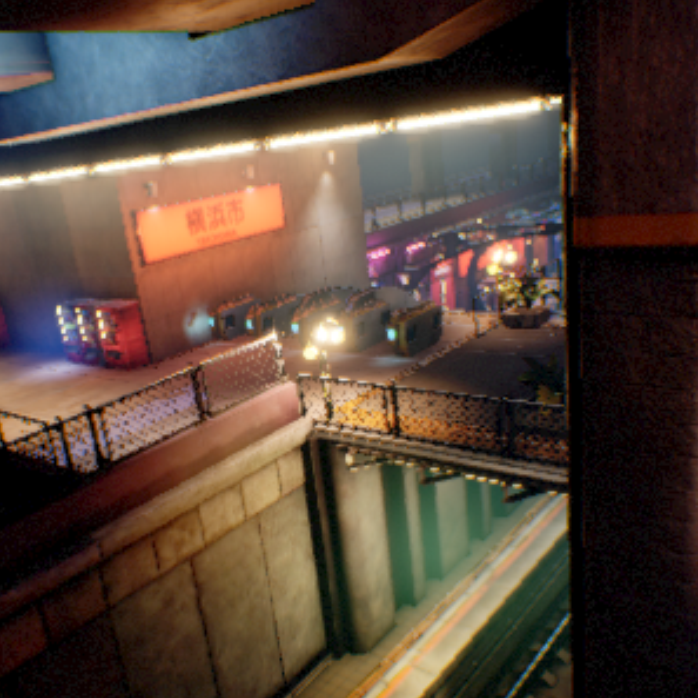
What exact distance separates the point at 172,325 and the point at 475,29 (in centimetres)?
1717

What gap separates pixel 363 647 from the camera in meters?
18.5

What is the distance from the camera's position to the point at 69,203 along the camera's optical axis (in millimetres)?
23890

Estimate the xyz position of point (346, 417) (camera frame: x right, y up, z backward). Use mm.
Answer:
(-129, -1530, -16449)

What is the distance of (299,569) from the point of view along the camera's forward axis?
17.4m

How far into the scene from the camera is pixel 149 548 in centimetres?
1367

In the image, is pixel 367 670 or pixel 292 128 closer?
pixel 292 128

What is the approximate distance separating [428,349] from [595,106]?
45.8 ft

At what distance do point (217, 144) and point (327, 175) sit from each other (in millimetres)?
18090

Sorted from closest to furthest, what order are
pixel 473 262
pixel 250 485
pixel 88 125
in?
pixel 88 125, pixel 250 485, pixel 473 262

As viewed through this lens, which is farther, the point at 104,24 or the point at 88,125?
the point at 88,125

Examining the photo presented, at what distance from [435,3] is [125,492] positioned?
9559 millimetres

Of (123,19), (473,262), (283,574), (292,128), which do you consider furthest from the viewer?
(473,262)

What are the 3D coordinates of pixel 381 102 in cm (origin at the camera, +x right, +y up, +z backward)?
(38, 330, -1048)

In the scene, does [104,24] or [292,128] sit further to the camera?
[292,128]

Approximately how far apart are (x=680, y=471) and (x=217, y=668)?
10.8 metres

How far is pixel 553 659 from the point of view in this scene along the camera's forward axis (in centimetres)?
1965

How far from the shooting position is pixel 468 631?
19.1m

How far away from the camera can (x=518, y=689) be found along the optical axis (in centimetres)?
1844

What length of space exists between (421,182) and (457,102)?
5342 centimetres

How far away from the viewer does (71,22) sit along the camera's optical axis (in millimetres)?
8115

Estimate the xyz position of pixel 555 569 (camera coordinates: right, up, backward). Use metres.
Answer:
(6.08, -6.69, -22.85)

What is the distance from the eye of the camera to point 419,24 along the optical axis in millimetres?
8302
